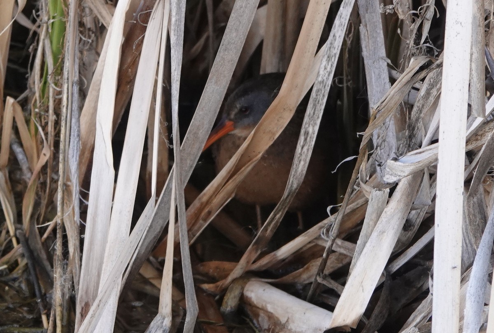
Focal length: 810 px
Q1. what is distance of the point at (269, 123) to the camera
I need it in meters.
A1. About 0.531 meters from the camera.

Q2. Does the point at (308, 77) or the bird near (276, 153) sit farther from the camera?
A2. The bird near (276, 153) is the more distant one.

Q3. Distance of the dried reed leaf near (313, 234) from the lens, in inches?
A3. It's roughly 21.6 inches from the lens.

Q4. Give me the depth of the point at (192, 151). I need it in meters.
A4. The point at (192, 151) sits about 0.504 meters away.

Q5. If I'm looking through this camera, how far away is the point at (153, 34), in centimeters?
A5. Somewhere near 49.6 centimeters.

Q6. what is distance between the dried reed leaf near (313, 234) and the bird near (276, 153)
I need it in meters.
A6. I get 0.135 meters.

